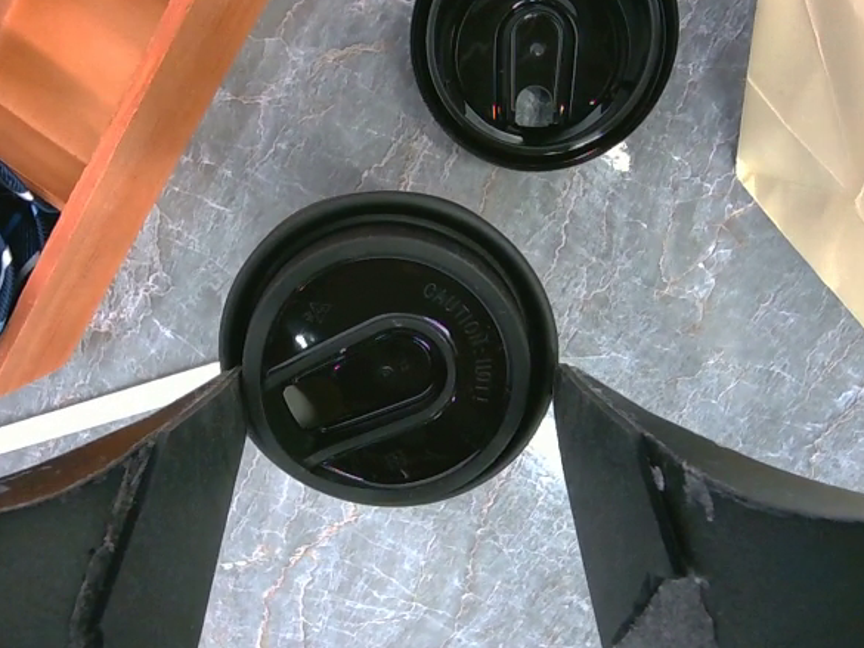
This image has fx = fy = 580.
Input: The cream paper bag at (804,157), the black lid at (544,50): which is nearer to the fingertips?
a: the cream paper bag
b: the black lid
Output: b
